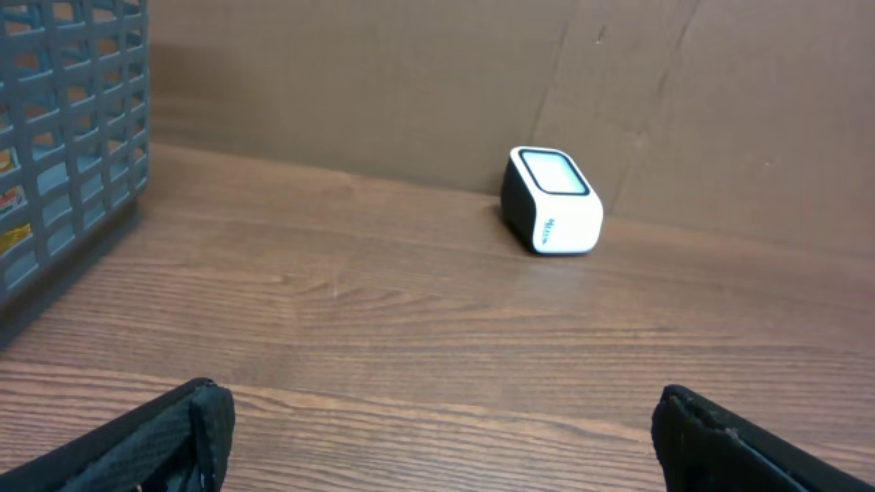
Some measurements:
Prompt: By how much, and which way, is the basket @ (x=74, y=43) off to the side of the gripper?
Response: left 22.7 centimeters

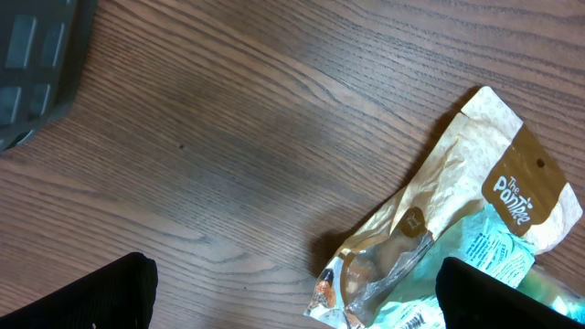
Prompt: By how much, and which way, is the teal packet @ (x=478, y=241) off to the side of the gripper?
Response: right 12.6 centimeters

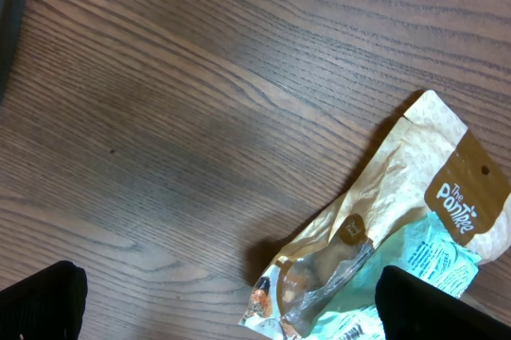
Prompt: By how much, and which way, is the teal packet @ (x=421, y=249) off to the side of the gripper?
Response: right 12.7 centimeters

